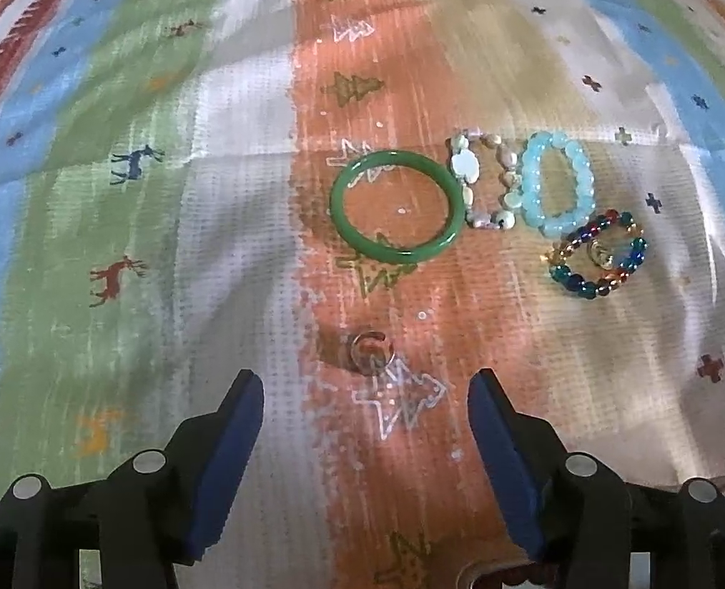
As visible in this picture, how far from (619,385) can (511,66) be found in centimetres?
24.0

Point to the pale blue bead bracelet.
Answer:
(560, 190)

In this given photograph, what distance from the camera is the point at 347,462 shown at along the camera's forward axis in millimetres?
179

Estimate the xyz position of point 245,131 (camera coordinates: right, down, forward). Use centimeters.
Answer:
(-7.3, -10.0, 25.3)

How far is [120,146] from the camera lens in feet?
0.801

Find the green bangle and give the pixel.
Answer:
(394, 208)

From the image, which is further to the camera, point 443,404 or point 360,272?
point 360,272

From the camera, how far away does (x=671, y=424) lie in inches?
7.37

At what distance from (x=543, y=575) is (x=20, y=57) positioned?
58.1 centimetres

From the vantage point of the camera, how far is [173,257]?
0.215 m

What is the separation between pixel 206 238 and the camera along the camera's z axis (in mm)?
221

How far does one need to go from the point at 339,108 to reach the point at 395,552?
25.2 cm

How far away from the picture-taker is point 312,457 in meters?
0.178

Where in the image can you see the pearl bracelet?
(481,190)

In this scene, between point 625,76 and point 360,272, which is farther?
point 625,76

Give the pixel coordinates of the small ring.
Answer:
[369,352]

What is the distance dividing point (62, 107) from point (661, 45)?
57.4cm

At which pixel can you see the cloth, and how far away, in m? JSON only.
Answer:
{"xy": [71, 244], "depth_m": 0.215}

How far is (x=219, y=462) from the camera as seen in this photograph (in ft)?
0.276

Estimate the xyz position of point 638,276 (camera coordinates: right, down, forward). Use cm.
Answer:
(16.3, -0.9, 22.3)

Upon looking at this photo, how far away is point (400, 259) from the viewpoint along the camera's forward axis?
0.222m

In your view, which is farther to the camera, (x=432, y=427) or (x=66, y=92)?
(x=66, y=92)
